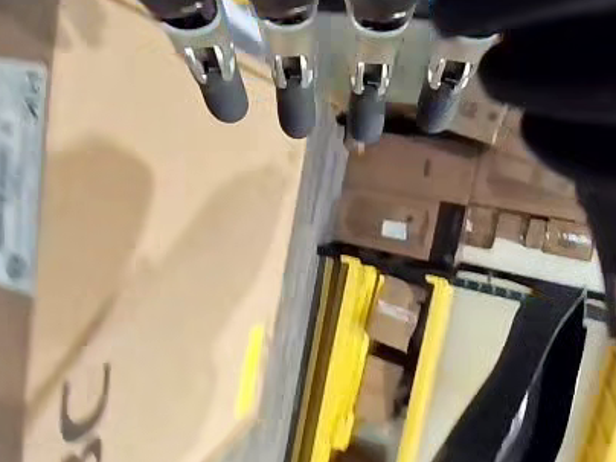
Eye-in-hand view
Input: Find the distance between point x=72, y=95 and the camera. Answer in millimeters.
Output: Its depth is about 249 millimeters.
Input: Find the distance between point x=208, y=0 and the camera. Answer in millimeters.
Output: Its depth is about 107 millimeters.
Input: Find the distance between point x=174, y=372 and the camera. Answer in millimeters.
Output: Its depth is about 368 millimeters.
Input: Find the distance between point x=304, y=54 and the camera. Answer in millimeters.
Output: Its depth is about 153 millimeters.
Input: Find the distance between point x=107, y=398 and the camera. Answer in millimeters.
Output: Its depth is about 306 millimeters.
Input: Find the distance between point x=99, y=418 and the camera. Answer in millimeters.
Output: Its depth is about 304 millimeters.
